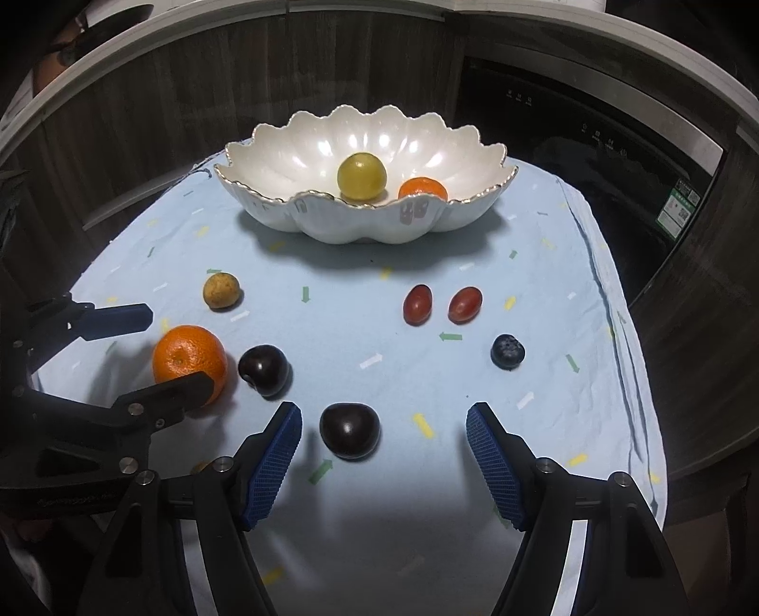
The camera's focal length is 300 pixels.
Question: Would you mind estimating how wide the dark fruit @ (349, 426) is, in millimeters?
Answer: 28 millimeters.

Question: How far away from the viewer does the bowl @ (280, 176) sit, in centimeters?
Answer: 28.4 centimeters.

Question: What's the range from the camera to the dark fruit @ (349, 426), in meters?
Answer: 0.126 meters.

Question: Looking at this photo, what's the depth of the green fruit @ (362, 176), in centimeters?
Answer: 23.9 centimeters.

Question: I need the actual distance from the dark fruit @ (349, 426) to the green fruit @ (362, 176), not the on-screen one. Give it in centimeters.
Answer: 21.4 centimeters.

